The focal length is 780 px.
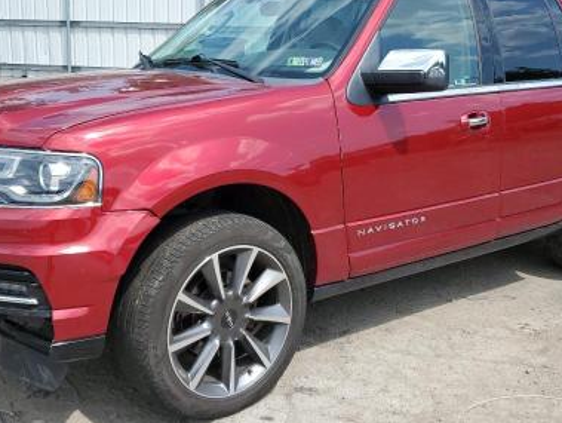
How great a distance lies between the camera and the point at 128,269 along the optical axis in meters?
2.96

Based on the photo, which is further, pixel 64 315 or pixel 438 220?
pixel 438 220

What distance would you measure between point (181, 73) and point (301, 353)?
152 cm

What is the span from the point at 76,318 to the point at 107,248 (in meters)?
0.27

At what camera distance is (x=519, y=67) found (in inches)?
170

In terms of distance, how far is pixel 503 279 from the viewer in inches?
204

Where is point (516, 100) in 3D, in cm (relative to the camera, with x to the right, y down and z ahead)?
(127, -60, 422)

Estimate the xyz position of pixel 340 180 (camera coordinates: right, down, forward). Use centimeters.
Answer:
(26, -14, 344)

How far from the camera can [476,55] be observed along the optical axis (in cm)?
410

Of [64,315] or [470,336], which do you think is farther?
[470,336]

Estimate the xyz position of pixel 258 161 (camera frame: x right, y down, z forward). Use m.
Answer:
(-0.09, -0.20, 3.15)

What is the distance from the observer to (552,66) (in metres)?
4.54

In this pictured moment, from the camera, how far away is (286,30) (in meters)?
3.85

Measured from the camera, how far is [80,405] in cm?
337

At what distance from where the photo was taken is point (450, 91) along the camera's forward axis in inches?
154

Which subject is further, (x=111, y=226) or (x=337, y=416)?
(x=337, y=416)

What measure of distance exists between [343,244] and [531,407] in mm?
1091

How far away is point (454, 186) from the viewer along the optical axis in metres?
3.96

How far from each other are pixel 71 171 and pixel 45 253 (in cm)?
30

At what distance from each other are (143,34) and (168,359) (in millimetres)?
14727

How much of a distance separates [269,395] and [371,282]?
2.41ft

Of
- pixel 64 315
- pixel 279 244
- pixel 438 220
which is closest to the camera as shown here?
pixel 64 315

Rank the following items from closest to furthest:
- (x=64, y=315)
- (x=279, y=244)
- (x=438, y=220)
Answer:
(x=64, y=315) < (x=279, y=244) < (x=438, y=220)
